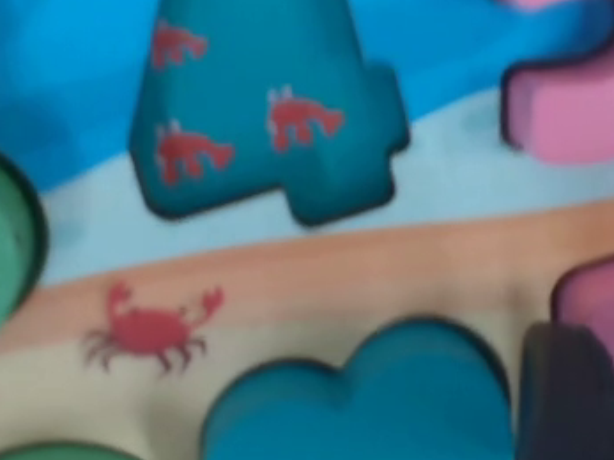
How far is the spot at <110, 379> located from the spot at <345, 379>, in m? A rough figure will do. 0.03
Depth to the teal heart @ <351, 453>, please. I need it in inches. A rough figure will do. 5
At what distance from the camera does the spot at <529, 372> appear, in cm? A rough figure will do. 10
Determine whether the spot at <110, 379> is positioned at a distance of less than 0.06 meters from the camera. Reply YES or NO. NO.
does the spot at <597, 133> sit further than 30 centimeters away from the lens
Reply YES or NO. NO.
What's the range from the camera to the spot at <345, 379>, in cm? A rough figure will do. 13
